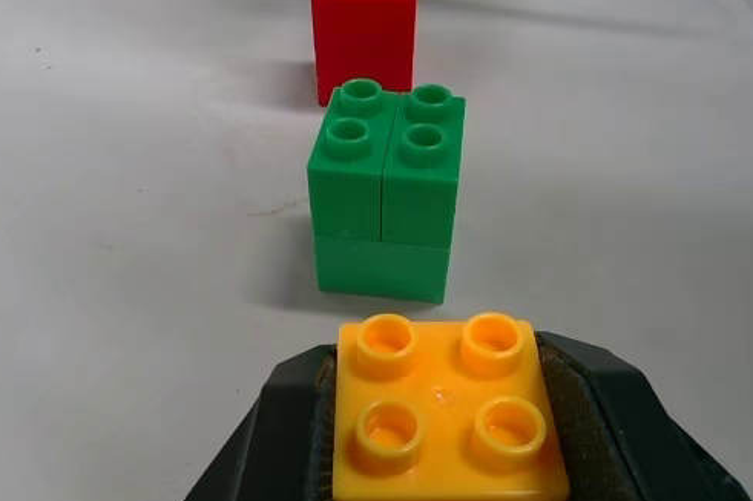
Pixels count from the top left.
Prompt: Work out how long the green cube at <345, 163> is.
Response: About 3.7 centimeters.

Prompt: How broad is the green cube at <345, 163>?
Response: About 1.5 centimeters.

